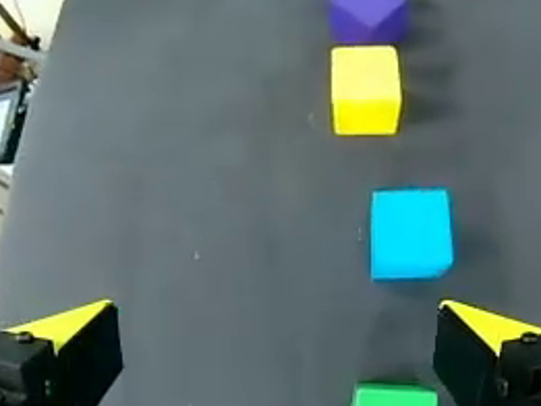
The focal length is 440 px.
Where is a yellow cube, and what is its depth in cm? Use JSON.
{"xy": [365, 96], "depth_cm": 18.7}
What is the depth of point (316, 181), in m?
0.205
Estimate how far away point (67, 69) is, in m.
0.259
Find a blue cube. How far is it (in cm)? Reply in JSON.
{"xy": [411, 220], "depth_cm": 16.1}
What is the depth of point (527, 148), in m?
0.199
